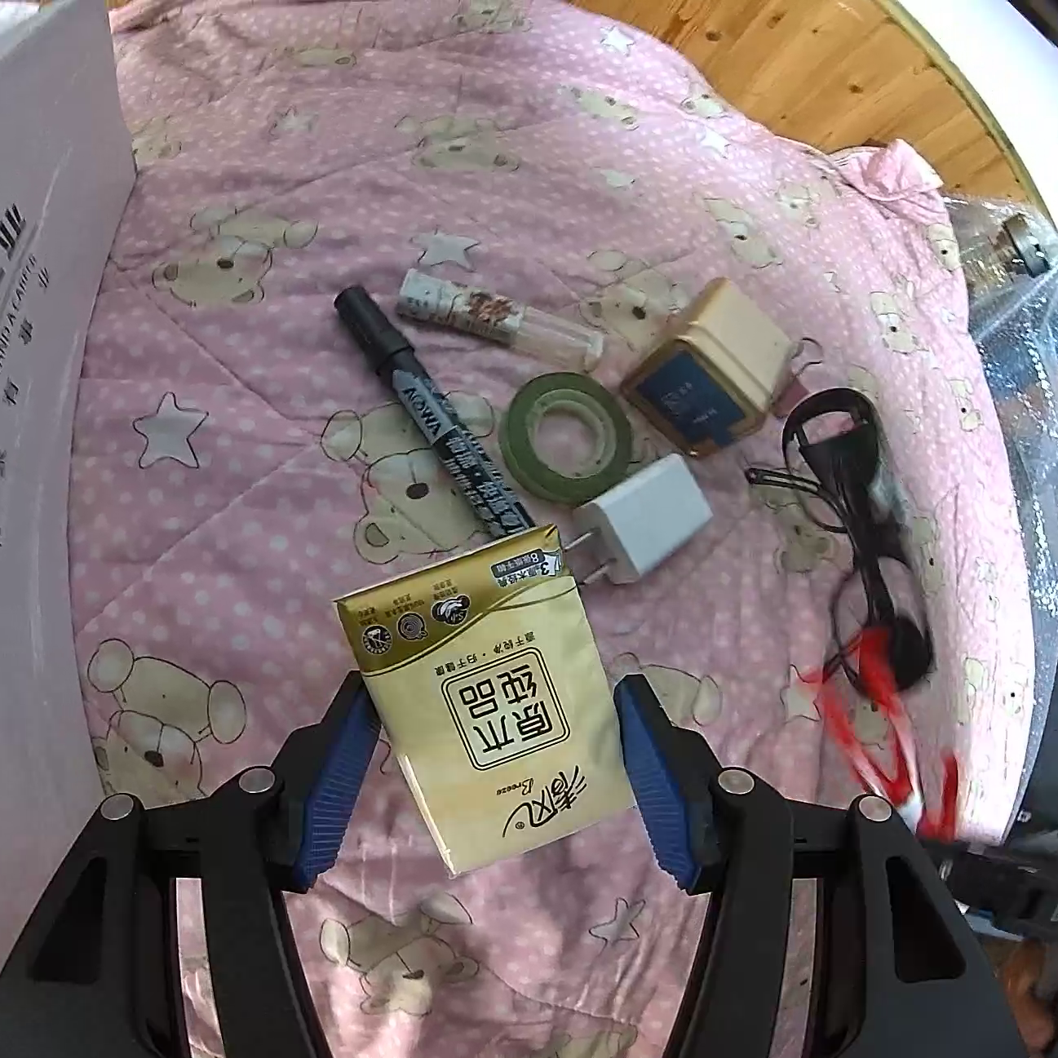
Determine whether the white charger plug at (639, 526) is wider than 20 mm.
yes
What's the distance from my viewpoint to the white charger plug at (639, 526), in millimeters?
165 mm
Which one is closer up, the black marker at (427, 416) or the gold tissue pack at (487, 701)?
the gold tissue pack
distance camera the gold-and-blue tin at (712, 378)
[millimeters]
158 mm
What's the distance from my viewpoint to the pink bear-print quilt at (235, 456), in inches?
5.8 in
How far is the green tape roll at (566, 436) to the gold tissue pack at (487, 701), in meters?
0.110 m
